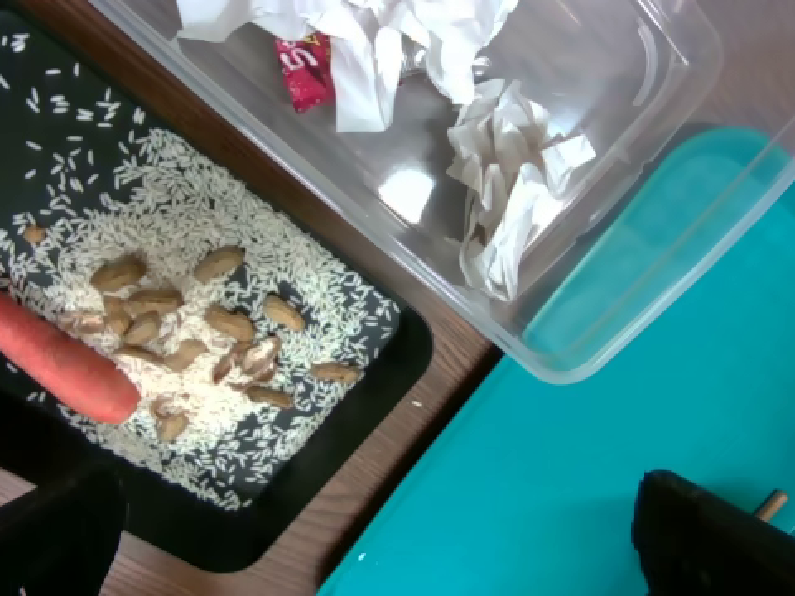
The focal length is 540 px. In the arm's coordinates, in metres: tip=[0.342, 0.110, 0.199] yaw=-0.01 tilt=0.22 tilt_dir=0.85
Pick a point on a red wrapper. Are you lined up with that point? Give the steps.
Red wrapper: at (303, 70)
Going straight down, the gripper lands at: (323, 255)
Gap right in the image ≈ -0.008 m
Gap up in the image ≈ 0.088 m
Image right, in the arm's axes = (cos(yaw), sin(yaw)) = (cos(-0.01), sin(-0.01)) = (1.000, -0.010)
Image up, in the arm's axes = (-sin(yaw), cos(yaw)) = (0.010, 1.000)
Move = gap right * image right + gap up * image up = -0.008 * (1.000, -0.010) + 0.088 * (0.010, 1.000) = (-0.007, 0.088) m
Goal = tip + move = (0.342, 0.110) + (-0.007, 0.088) = (0.335, 0.198) m
Length of the move = sqrt((-0.007)^2 + 0.088^2) = 0.088 m
Lined up (within 0.02 m)? 0.088 >= 0.02, so no
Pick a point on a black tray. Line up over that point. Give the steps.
Black tray: at (396, 358)
Going straight down, the gripper lands at: (323, 255)
Gap right in the image ≈ 0.039 m
Gap up in the image ≈ -0.059 m
Image right, in the arm's axes = (cos(yaw), sin(yaw)) = (cos(-0.01), sin(-0.01)) = (1.000, -0.010)
Image up, in the arm's axes = (-sin(yaw), cos(yaw)) = (0.010, 1.000)
Move = gap right * image right + gap up * image up = 0.039 * (1.000, -0.010) + (-0.059) * (0.010, 1.000) = (0.038, -0.059) m
Goal = tip + move = (0.342, 0.110) + (0.038, -0.059) = (0.380, 0.051) m
Length of the move = sqrt(0.038^2 + (-0.059)^2) = 0.070 m
Lined up already (within 0.02 m)? 0.070 >= 0.02, so no
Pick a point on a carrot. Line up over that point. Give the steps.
Carrot: at (15, 336)
Going straight down, the gripper lands at: (323, 255)
Gap right in the image ≈ -0.153 m
Gap up in the image ≈ -0.034 m
Image right, in the arm's axes = (cos(yaw), sin(yaw)) = (cos(-0.01), sin(-0.01)) = (1.000, -0.010)
Image up, in the arm's axes = (-sin(yaw), cos(yaw)) = (0.010, 1.000)
Move = gap right * image right + gap up * image up = -0.153 * (1.000, -0.010) + (-0.034) * (0.010, 1.000) = (-0.153, -0.032) m
Goal = tip + move = (0.342, 0.110) + (-0.153, -0.032) = (0.189, 0.078) m
Length of the move = sqrt((-0.153)^2 + (-0.032)^2) = 0.156 m
Lined up already (within 0.02 m)? 0.156 >= 0.02, so no
